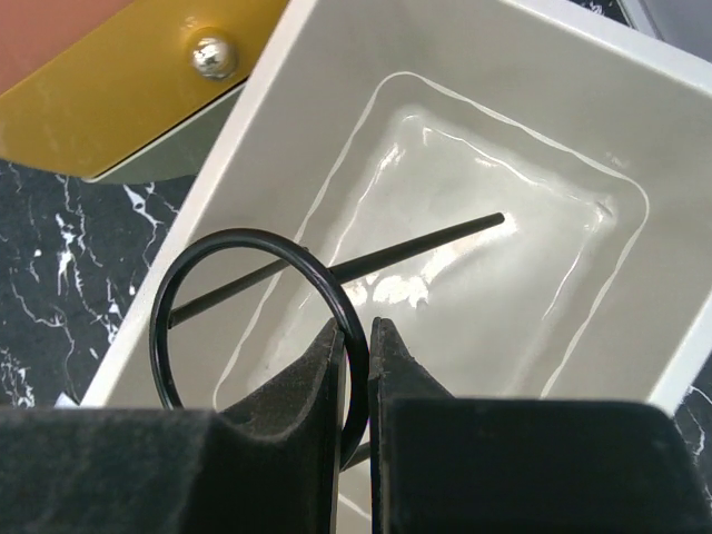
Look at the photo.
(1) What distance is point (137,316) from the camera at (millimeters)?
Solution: That's 218 mm.
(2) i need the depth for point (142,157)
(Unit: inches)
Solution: It's roughly 11.2 in from the lens.
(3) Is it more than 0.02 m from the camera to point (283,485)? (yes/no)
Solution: Yes
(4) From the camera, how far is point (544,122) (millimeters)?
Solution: I'd estimate 264 mm.
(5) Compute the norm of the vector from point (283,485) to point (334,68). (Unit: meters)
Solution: That's roughly 0.227 m.
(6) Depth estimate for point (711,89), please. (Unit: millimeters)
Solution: Looks like 170 mm.
